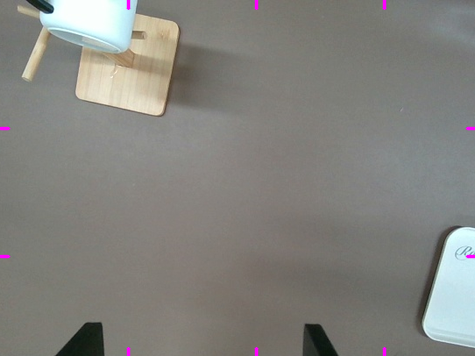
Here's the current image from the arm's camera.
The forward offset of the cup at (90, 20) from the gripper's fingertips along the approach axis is 7.0 in.
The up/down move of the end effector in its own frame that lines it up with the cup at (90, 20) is 9.1 in up.
